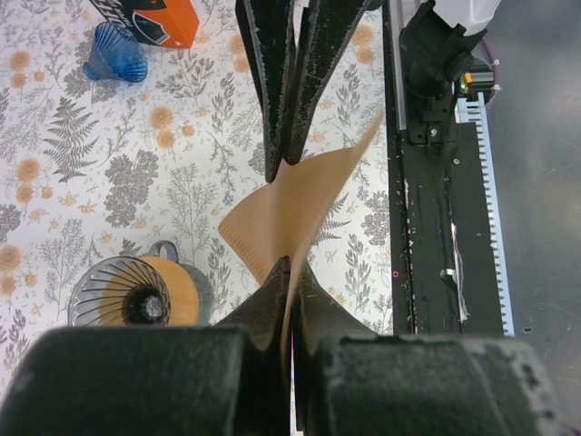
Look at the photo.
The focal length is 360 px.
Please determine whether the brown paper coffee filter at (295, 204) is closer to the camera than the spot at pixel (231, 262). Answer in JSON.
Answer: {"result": true}
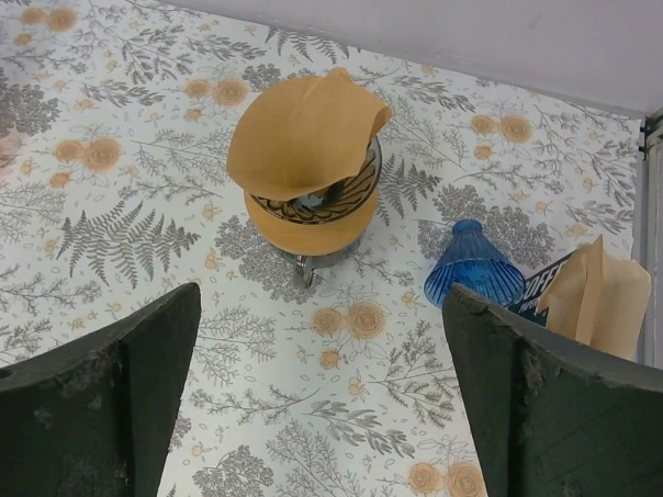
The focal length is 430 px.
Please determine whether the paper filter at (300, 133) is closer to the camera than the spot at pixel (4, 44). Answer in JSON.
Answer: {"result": true}
